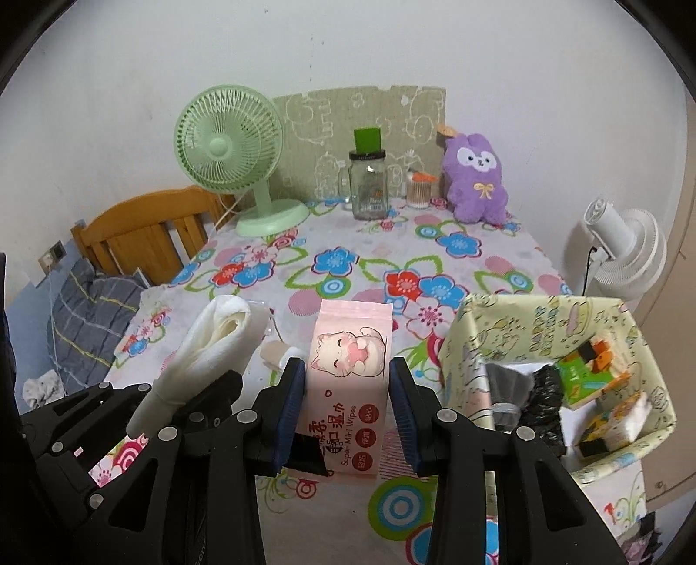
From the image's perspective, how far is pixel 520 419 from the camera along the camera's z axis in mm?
179

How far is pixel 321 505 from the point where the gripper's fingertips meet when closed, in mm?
139

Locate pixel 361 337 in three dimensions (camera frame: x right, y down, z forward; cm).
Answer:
(0.7, 1.9, 12.8)

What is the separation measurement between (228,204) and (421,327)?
61.2 cm

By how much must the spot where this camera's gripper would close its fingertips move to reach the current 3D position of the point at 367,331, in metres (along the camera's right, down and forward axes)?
(0.010, -0.020, 0.001)

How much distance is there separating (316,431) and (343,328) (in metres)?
0.052

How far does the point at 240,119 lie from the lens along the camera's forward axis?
0.342 meters

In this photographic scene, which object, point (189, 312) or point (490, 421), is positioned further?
point (189, 312)

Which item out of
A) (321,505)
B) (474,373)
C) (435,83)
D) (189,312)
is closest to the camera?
(474,373)

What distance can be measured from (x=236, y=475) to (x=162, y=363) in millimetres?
332

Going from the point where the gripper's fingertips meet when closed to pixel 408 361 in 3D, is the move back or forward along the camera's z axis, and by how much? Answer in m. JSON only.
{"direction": "forward", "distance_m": 0.142}

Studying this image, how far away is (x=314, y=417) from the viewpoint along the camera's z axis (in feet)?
0.357

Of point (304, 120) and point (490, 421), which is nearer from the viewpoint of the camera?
point (490, 421)

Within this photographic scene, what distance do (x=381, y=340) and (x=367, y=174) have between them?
1.401 ft

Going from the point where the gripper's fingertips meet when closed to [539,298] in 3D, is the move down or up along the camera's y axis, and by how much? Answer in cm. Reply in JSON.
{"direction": "up", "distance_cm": 3.6}

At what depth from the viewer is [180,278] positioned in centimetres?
44.8

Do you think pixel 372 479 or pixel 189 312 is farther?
pixel 189 312

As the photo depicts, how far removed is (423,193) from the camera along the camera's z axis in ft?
1.769

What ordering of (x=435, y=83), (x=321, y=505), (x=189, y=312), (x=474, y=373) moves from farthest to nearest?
1. (x=435, y=83)
2. (x=189, y=312)
3. (x=321, y=505)
4. (x=474, y=373)

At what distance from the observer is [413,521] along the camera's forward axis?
0.493ft

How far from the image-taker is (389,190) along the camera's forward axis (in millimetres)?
622

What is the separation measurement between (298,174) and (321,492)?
25.68 inches

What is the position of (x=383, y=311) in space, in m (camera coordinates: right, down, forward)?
(0.019, 0.007, 0.138)

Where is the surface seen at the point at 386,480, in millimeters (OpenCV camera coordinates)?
(33, 149, 182)

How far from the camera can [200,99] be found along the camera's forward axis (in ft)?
1.026

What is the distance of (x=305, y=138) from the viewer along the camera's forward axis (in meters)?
0.555

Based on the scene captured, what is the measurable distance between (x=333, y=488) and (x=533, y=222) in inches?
30.88
